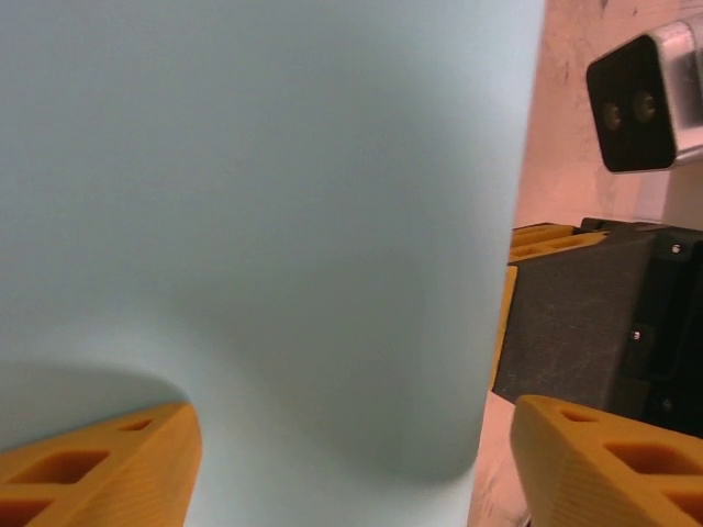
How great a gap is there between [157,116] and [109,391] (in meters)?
0.053

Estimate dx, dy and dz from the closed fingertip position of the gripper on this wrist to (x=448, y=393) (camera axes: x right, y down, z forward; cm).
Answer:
(2.6, 0.1, 1.9)

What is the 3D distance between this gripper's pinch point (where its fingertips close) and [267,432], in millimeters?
24

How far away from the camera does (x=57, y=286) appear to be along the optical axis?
0.071 m

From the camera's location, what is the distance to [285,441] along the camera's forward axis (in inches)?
4.16

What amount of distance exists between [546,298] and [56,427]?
0.379ft

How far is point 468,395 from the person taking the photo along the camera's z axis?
0.114 meters

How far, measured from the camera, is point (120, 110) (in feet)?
0.241

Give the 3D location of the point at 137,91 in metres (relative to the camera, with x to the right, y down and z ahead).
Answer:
(-0.037, -0.030, 0.075)

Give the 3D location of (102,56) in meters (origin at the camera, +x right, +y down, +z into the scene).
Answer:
(-0.041, -0.034, 0.070)

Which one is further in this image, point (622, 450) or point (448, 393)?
point (448, 393)

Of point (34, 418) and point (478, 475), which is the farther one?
point (478, 475)

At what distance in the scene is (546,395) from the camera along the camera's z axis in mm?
120

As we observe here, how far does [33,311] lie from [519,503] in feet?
1.348

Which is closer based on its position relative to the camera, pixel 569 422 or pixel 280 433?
pixel 569 422

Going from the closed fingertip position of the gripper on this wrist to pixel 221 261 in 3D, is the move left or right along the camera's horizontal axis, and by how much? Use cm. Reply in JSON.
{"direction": "left", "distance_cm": 2.7}

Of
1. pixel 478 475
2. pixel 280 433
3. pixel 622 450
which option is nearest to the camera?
pixel 622 450

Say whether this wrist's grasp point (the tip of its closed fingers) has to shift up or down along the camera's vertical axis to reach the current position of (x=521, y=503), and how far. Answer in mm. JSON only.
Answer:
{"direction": "down", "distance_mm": 178}

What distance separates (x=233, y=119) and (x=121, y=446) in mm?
63

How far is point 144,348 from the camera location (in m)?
0.086

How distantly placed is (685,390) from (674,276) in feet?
0.103

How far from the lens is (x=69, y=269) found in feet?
0.235

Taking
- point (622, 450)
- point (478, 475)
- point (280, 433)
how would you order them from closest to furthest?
point (622, 450) < point (280, 433) < point (478, 475)

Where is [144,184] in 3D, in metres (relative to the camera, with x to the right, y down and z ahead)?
(-0.037, -0.014, 0.078)

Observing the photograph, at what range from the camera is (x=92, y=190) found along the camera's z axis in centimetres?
7.2

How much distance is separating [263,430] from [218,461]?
1.3 centimetres

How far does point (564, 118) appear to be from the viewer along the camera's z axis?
25.8 centimetres
